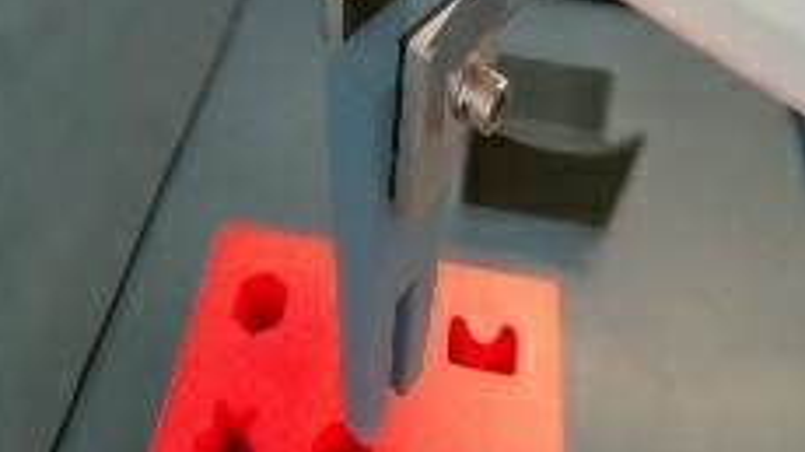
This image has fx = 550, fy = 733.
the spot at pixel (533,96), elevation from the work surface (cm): 1.9
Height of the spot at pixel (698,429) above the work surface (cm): 0.0
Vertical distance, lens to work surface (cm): 34.7
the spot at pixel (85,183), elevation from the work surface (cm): 4.8
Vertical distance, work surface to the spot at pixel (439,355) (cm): 5.0
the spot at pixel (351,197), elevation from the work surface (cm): 23.6
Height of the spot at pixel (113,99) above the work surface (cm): 5.7
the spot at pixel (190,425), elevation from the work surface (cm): 5.0
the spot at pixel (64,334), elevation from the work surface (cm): 2.3
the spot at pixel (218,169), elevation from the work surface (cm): 0.0
